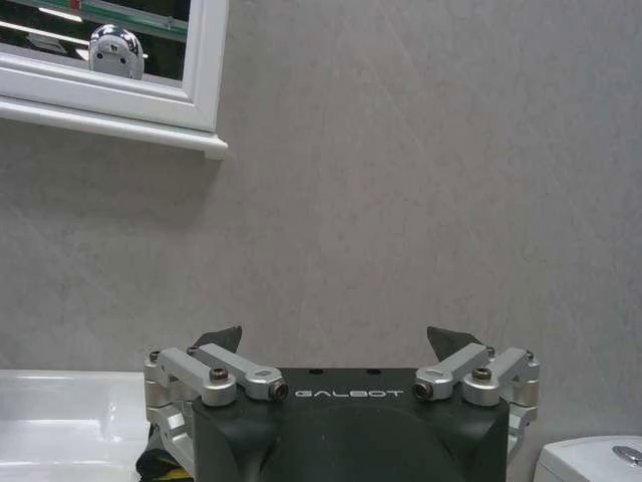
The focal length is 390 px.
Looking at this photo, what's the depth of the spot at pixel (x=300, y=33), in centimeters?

65.1cm

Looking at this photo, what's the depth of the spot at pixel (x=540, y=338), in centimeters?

88.2cm

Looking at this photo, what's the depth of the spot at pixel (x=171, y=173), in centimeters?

62.6cm

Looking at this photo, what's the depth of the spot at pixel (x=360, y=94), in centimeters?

69.8cm

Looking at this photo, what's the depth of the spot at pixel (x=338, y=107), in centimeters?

69.0cm

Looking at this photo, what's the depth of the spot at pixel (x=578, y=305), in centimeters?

89.9cm

